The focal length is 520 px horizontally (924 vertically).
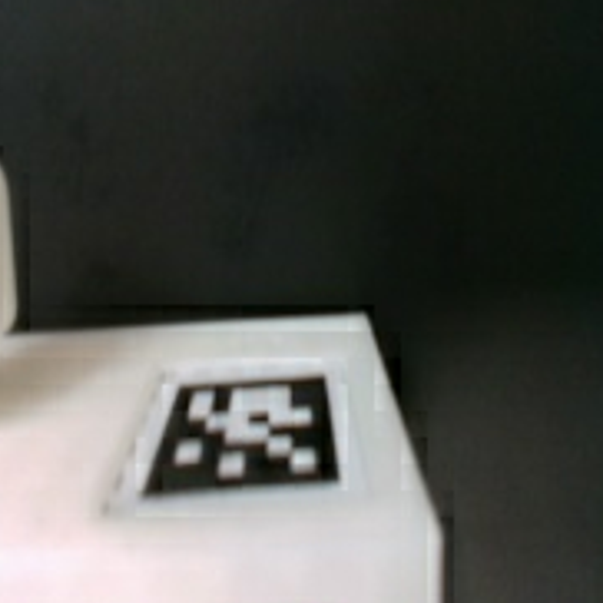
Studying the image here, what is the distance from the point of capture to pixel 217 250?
0.089 meters

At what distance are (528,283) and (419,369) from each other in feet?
0.067

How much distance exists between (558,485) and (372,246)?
43mm

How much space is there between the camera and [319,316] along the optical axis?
91 millimetres

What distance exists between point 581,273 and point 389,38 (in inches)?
1.61

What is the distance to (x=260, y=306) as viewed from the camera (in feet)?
0.298

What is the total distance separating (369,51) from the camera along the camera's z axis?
0.277 feet

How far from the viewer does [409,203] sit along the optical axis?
0.088m

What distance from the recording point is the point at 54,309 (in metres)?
0.090

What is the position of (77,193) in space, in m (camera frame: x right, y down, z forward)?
(-0.037, -0.010, 0.087)

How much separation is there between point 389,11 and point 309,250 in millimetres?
25

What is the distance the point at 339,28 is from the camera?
0.084 m

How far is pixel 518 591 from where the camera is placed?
10.0cm

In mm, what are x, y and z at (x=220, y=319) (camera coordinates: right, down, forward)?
(-14, 2, 91)

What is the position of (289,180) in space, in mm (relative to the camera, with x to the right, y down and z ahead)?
(-2, -11, 87)

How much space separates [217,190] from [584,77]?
0.062 meters

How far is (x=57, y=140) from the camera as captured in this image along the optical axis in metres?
0.086

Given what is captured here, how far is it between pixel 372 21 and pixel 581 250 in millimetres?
42
